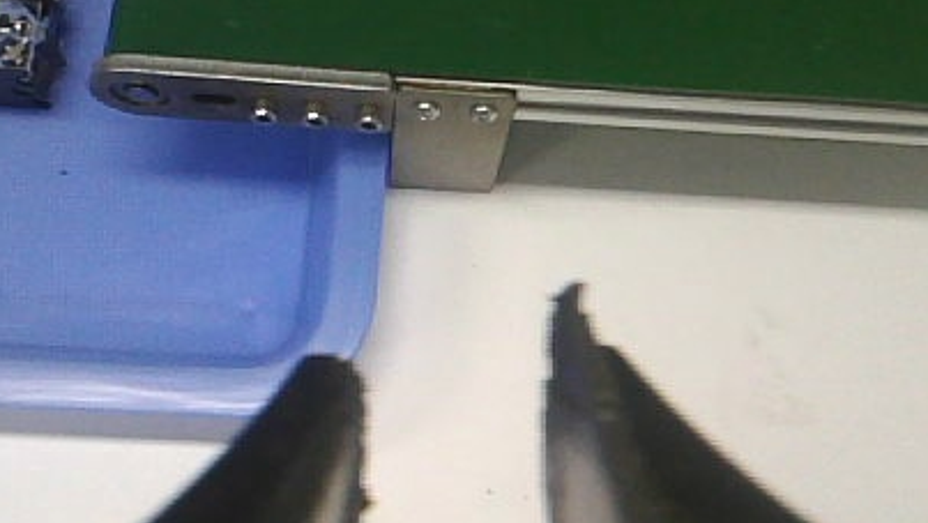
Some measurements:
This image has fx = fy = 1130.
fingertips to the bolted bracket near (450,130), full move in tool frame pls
0.2cm to the right, 3.0cm down and 20.3cm forward

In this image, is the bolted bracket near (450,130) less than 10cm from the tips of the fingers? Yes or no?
no

